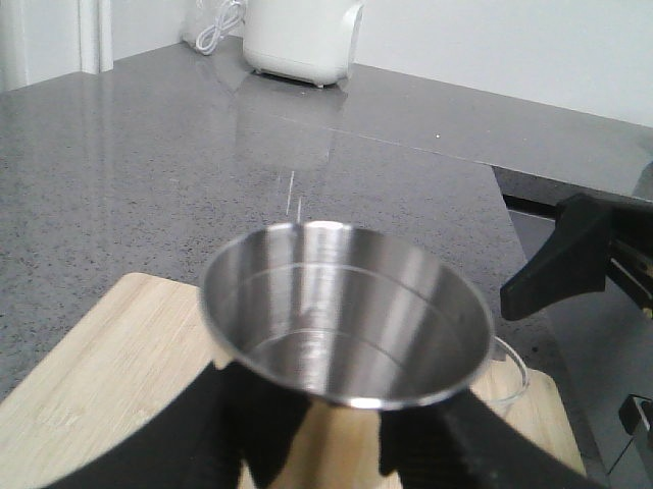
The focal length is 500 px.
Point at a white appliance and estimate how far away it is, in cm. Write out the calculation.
Position in the image: (300, 40)
Edges: (243, 43), (355, 43)
Apparent span = 355 − 243 = 112 px
Physical span ≈ 20.2 cm
Distance from the camera = focal length × physical span ÷ apparent span = 500 × 20.2 ÷ 112 = 90.2 cm
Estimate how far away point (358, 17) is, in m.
0.905
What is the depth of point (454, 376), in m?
0.103
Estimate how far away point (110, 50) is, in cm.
78.0
